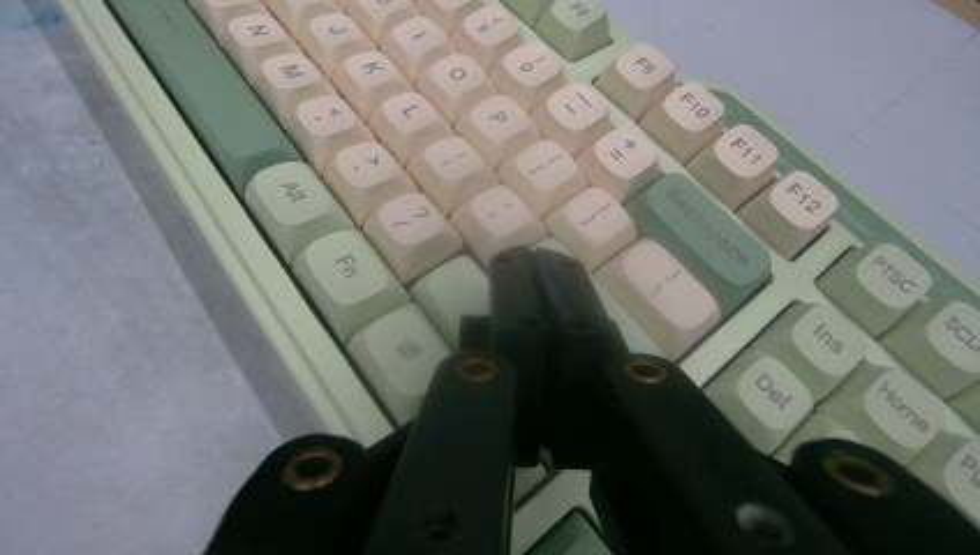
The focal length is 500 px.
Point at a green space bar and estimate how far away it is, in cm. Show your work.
Location: (232, 123)
Endpoints: (174, 101), (228, 62)
Span in pixels = sqrt((228 - 174)**2 + (101 - 62)**2) = 67 px
Real span ~ 1.7 cm
Depth = focal length * real span / span in pixels = 500 * 1.7 / 67 = 12.7 cm
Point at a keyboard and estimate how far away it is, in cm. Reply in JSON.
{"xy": [394, 137], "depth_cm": 12.9}
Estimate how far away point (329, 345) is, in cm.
10.6
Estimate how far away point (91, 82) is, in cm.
15.7
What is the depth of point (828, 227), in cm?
13.5
